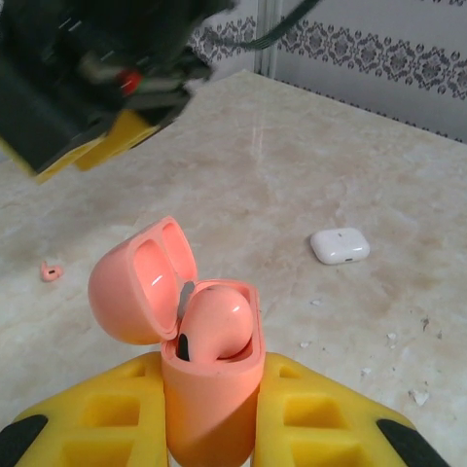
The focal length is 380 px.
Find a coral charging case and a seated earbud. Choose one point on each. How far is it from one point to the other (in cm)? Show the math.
Coral charging case: pixel (138, 281), depth ≈ 6.9 cm
Seated earbud: pixel (216, 330), depth ≈ 7.6 cm
Gap across the image ≈ 1.8 cm
Depth gap = 7.6 - 6.9 = 0.7 cm
Total distance = sqrt(gap across the image^2 + depth gap^2) = sqrt(1.8^2 + 0.7^2) = 1.9 cm
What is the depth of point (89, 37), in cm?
14.8
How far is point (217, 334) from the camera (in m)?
0.076
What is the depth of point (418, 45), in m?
0.657
